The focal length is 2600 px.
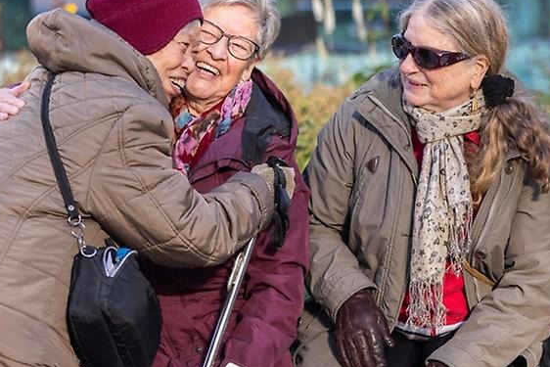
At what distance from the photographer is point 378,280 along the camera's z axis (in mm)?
7919

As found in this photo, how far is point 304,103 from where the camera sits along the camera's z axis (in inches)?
490

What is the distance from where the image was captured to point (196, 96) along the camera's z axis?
7.88 metres

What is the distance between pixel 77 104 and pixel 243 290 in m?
1.69

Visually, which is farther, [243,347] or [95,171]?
[243,347]

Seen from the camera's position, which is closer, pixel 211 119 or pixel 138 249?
pixel 138 249

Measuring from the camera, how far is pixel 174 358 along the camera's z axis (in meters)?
7.38

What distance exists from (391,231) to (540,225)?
454 millimetres

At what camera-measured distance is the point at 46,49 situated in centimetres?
614

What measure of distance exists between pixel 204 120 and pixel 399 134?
0.63 meters

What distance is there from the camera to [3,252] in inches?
233

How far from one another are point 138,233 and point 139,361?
0.30 meters

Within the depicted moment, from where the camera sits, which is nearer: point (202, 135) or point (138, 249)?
point (138, 249)

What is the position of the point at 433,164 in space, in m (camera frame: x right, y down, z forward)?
(0.48, -0.06, 7.84)

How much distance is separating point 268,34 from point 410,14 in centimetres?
44

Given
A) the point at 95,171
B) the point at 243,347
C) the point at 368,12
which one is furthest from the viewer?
the point at 368,12

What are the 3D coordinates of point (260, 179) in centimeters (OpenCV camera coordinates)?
(-4, -1, 695)

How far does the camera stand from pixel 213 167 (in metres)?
7.45

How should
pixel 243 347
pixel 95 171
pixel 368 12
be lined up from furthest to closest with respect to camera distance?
1. pixel 368 12
2. pixel 243 347
3. pixel 95 171

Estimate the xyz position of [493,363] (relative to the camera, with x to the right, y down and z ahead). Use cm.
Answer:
(63, 52, 744)

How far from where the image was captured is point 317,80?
16.4m

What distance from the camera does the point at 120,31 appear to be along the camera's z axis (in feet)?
21.2

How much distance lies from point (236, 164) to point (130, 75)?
1.23 m
